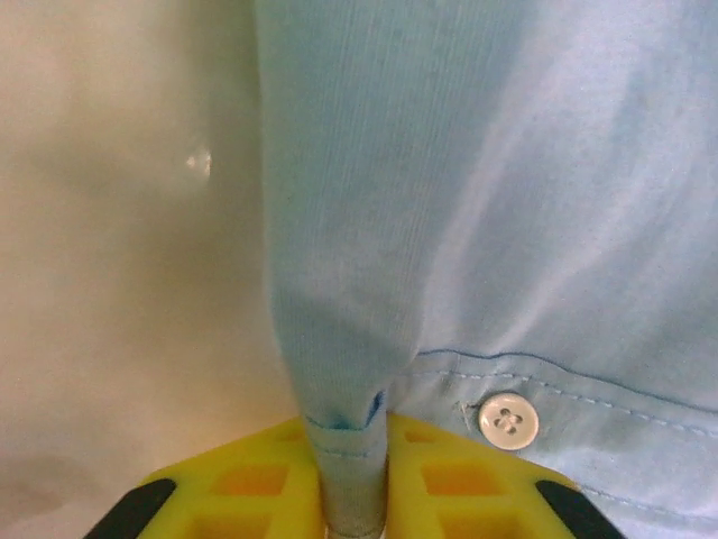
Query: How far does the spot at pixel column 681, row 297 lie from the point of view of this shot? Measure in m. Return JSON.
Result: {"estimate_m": 0.088}
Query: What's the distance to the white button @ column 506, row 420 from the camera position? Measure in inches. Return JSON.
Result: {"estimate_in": 3.6}
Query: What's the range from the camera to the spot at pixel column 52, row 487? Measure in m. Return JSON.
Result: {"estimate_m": 0.076}
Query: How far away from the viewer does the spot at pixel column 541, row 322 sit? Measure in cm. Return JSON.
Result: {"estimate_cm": 8.6}
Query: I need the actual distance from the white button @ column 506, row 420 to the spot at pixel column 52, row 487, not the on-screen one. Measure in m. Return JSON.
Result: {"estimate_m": 0.086}
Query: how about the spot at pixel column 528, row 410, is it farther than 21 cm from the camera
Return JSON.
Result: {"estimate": false}
